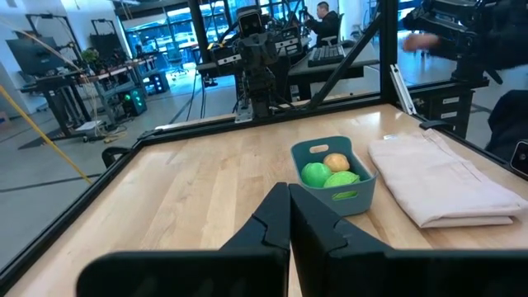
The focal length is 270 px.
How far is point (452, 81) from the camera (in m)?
0.768
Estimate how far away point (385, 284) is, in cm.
3.7
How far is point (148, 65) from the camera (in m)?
4.641
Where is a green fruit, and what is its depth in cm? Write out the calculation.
Pixel: (316, 172)
Endpoints: (301, 174), (331, 174)
Apparent size = 331 - 301 = 30 px
Actual size ≈ 4.4 cm
Depth = focal length × actual size / apparent size = 270 × 4.4 / 30 = 39.6 cm
